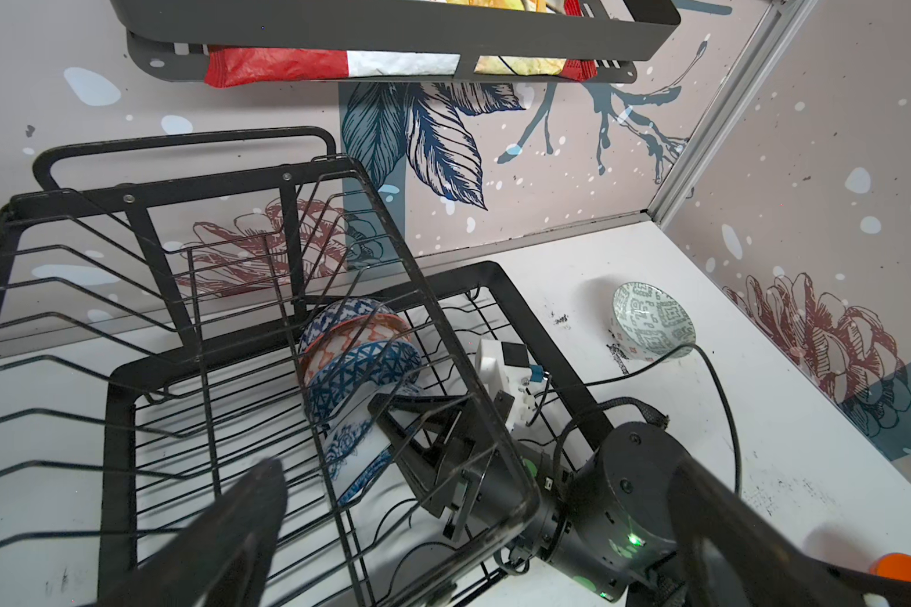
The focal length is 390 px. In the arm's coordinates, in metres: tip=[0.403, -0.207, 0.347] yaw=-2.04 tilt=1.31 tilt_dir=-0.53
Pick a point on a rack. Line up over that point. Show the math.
Rack: at (183, 396)
Going straight down, the gripper lands at: (425, 570)
Offset right in the picture: about -0.225 m
Offset up in the picture: about 0.165 m
Picture right, in the arm's axes = (cos(yaw), sin(yaw)) = (cos(-2.04), sin(-2.04)) = (-0.452, -0.892)
Picture up, in the arm's axes = (-sin(yaw), cos(yaw)) = (0.892, -0.452)
Move = offset right * picture right + offset up * picture up = -0.225 * (-0.452, -0.892) + 0.165 * (0.892, -0.452) = (0.249, 0.126) m
Target = tip + move = (0.403, -0.207) + (0.249, 0.126) = (0.652, -0.081) m
Distance to move = sqrt(0.249^2 + 0.126^2) = 0.279 m
Already lined up (within 0.02 m)? 0.279 >= 0.02, so no
